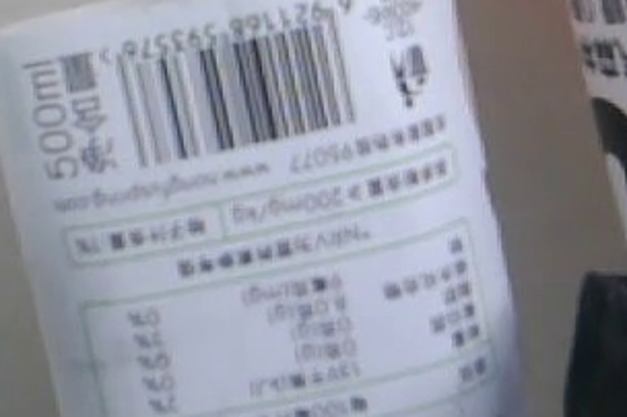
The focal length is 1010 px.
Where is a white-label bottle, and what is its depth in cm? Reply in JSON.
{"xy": [287, 306], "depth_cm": 11.6}
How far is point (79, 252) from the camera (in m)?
0.118
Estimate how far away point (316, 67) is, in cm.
11.4
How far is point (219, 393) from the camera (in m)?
0.118
